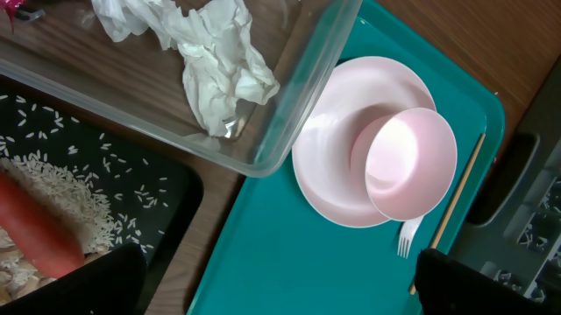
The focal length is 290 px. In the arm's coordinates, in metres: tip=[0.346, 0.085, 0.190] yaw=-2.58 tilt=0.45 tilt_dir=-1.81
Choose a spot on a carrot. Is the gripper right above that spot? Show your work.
Carrot: at (47, 244)
Where the gripper would land: (214, 163)
Gap right in the image ≈ -0.135 m
Gap up in the image ≈ -0.057 m
Image right, in the arm's axes = (cos(yaw), sin(yaw)) = (cos(-2.58), sin(-2.58)) = (-0.846, -0.533)
Image up, in the arm's axes = (-sin(yaw), cos(yaw)) = (0.533, -0.846)
Move = gap right × image right + gap up × image up = -0.135 × (-0.846, -0.533) + (-0.057) × (0.533, -0.846) = (0.084, 0.120) m
Goal = tip + move = (0.346, 0.085) + (0.084, 0.120) = (0.430, 0.205) m
Distance to move = √(0.084² + 0.120²) = 0.146 m
Lined up (within 0.02 m)? 0.146 ≥ 0.02, so no
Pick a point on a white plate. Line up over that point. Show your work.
White plate: at (374, 87)
Where the gripper would land: (214, 163)
Gap right in the image ≈ 0.175 m
Gap up in the image ≈ 0.080 m
Image right, in the arm's axes = (cos(yaw), sin(yaw)) = (cos(-2.58), sin(-2.58)) = (-0.846, -0.533)
Image up, in the arm's axes = (-sin(yaw), cos(yaw)) = (0.533, -0.846)
Move = gap right × image right + gap up × image up = 0.175 × (-0.846, -0.533) + 0.080 × (0.533, -0.846) = (-0.105, -0.161) m
Goal = tip + move = (0.346, 0.085) + (-0.105, -0.161) = (0.241, -0.076) m
Distance to move = √((-0.105)² + (-0.161)²) = 0.192 m
Already lined up (within 0.02 m)? 0.192 ≥ 0.02, so no
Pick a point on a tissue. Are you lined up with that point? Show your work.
Tissue: at (229, 75)
Where the gripper would land: (214, 163)
Gap right in the image ≈ 0.013 m
Gap up in the image ≈ 0.083 m
Image right, in the arm's axes = (cos(yaw), sin(yaw)) = (cos(-2.58), sin(-2.58)) = (-0.846, -0.533)
Image up, in the arm's axes = (-sin(yaw), cos(yaw)) = (0.533, -0.846)
Move = gap right × image right + gap up × image up = 0.013 × (-0.846, -0.533) + 0.083 × (0.533, -0.846) = (0.033, -0.077) m
Goal = tip + move = (0.346, 0.085) + (0.033, -0.077) = (0.379, 0.008) m
Distance to move = √(0.033² + (-0.077)²) = 0.084 m
Lined up (within 0.02 m)? 0.084 ≥ 0.02, so no
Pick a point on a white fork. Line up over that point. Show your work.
White fork: at (408, 235)
Where the gripper would land: (214, 163)
Gap right in the image ≈ 0.240 m
Gap up in the image ≈ -0.104 m
Image right, in the arm's axes = (cos(yaw), sin(yaw)) = (cos(-2.58), sin(-2.58)) = (-0.846, -0.533)
Image up, in the arm's axes = (-sin(yaw), cos(yaw)) = (0.533, -0.846)
Move = gap right × image right + gap up × image up = 0.240 × (-0.846, -0.533) + (-0.104) × (0.533, -0.846) = (-0.258, -0.040) m
Goal = tip + move = (0.346, 0.085) + (-0.258, -0.040) = (0.088, 0.045) m
Distance to move = √((-0.258)² + (-0.040)²) = 0.261 m
Already lined up (within 0.02 m)? 0.261 ≥ 0.02, so no
